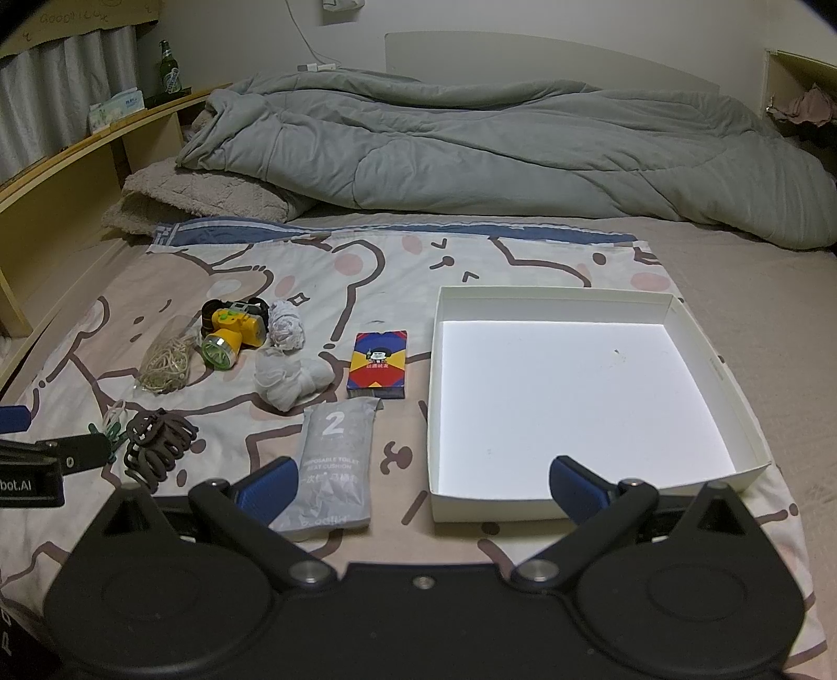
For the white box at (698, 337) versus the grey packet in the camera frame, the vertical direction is up.
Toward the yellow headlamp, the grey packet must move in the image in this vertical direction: up.
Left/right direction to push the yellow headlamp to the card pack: right.
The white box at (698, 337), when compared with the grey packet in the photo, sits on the right.
